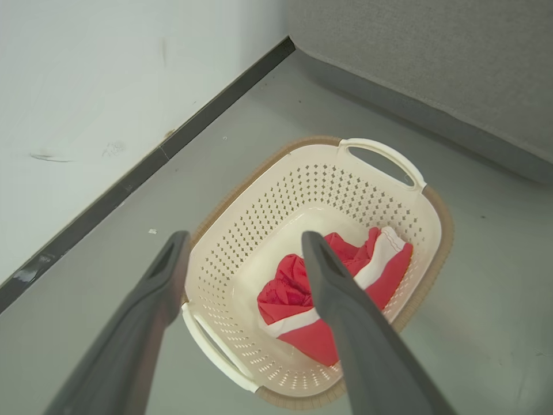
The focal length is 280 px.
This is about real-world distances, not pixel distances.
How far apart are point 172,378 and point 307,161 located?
14.83 inches

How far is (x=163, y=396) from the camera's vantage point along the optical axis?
39.8 centimetres

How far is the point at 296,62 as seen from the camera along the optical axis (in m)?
0.69

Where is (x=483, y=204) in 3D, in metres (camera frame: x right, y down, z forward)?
(0.338, -0.004, 0.481)

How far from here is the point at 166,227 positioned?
525mm

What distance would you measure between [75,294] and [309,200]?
0.46m

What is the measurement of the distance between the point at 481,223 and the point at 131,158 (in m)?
0.62

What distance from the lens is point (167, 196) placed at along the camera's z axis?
560 millimetres

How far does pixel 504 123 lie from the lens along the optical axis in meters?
0.38

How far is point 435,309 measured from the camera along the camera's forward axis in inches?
16.49

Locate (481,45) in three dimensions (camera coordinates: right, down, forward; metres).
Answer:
(0.235, -0.185, 0.326)

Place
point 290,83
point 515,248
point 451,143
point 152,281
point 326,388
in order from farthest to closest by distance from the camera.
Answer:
1. point 290,83
2. point 451,143
3. point 515,248
4. point 326,388
5. point 152,281

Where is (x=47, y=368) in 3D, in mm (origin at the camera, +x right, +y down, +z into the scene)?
(-379, 269, 430)

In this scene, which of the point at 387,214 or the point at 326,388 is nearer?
the point at 326,388

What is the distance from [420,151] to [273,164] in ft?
1.03

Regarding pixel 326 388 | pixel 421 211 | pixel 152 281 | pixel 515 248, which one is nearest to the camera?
pixel 152 281

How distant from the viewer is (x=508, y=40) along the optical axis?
307 millimetres

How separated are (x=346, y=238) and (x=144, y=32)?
45.4cm

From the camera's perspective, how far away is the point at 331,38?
1.502 ft

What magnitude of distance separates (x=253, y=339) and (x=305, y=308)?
0.08m

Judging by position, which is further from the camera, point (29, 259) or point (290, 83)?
point (290, 83)

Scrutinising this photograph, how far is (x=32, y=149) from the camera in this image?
1.259 feet

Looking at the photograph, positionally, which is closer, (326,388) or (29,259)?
(326,388)
